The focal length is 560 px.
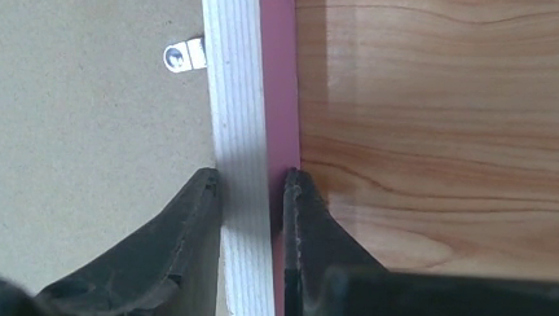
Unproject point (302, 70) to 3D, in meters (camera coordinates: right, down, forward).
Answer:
(0.006, -0.023, 0.145)

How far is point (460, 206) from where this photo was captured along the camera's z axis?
140 mm

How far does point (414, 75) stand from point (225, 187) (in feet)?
0.184

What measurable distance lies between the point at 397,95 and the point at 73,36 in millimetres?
105

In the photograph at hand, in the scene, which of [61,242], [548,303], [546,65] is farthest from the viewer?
[61,242]

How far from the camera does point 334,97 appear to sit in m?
0.144

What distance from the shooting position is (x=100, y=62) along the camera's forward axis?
17.3 centimetres

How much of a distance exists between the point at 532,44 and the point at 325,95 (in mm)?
50

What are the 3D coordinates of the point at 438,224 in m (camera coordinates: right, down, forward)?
(0.040, 0.017, 0.144)

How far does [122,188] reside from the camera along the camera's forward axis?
187 mm

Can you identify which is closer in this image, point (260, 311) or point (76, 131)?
point (260, 311)

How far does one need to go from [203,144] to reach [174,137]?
0.036 ft

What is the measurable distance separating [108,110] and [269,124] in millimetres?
65

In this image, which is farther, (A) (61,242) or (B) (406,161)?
(A) (61,242)

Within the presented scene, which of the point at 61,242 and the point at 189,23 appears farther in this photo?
the point at 61,242

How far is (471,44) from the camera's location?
0.125 meters

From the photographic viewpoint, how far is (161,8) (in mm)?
157

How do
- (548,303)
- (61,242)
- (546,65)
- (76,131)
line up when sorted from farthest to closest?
(61,242) > (76,131) > (546,65) > (548,303)

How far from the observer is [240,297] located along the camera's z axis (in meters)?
0.159

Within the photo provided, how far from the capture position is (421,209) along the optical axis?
0.475 ft

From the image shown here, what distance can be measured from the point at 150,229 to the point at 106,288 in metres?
0.027

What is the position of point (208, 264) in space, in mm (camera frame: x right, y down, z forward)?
(-14, 21, 109)

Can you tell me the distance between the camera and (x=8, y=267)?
233 millimetres
